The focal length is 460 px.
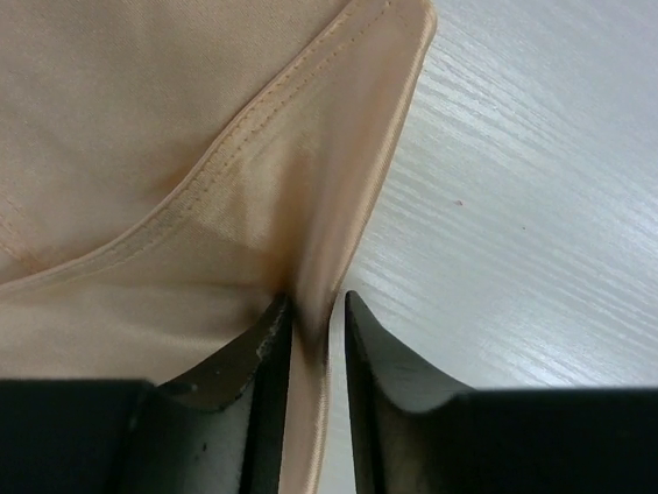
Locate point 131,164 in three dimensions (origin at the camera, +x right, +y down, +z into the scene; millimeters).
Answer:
(-57, -23, 128)

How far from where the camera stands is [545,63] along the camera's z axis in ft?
0.448

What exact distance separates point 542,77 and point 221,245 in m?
0.109

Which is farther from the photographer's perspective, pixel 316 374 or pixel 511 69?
pixel 316 374

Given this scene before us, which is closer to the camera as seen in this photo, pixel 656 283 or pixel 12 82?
pixel 12 82

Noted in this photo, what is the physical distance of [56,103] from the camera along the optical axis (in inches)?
4.78

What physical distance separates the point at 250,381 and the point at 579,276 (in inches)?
5.16

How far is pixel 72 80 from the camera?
4.75 inches

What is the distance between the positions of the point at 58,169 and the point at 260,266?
64mm

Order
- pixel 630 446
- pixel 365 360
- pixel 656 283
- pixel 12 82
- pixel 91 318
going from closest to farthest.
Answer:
pixel 630 446, pixel 365 360, pixel 12 82, pixel 91 318, pixel 656 283

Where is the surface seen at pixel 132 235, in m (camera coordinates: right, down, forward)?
(-0.059, -0.003, 0.134)

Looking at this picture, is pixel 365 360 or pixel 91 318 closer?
pixel 365 360

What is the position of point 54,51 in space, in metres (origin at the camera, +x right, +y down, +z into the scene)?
(-0.073, -0.052, 0.118)

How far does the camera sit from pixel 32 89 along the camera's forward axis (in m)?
0.120

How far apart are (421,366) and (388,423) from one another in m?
0.024

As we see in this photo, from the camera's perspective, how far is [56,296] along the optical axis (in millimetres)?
138

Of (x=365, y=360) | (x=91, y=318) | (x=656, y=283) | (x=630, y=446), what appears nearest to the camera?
(x=630, y=446)

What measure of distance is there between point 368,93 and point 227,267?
68 mm

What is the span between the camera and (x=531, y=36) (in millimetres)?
133

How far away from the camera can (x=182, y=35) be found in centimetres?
12.0

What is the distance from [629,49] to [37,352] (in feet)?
0.678

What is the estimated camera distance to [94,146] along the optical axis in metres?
0.125

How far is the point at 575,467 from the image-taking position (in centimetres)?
3.1
